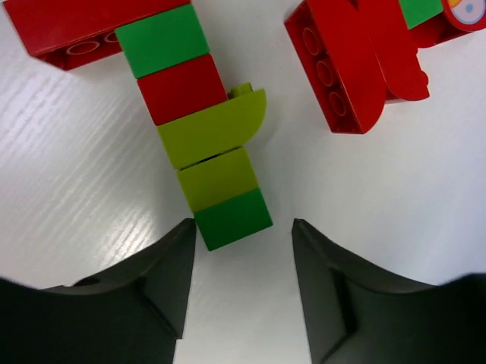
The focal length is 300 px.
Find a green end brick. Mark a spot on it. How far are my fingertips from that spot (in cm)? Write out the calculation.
Where the fingertips would meet: pixel (242, 229), depth ≈ 14.9 cm
Green end brick: pixel (159, 42), depth ≈ 11.5 cm
Forward = object depth - fingertip depth = 11.5 - 14.9 = -3.4 cm
Right of the fingertips ≈ -3.2 cm
Down from the fingertips ≈ -7.7 cm
Distance = √(forward² + right² + down²) = √((-3.4)² + (-3.2)² + (-7.7)²) = 9.0 cm
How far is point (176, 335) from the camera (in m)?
0.115
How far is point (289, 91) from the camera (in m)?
0.157
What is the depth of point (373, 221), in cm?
18.1
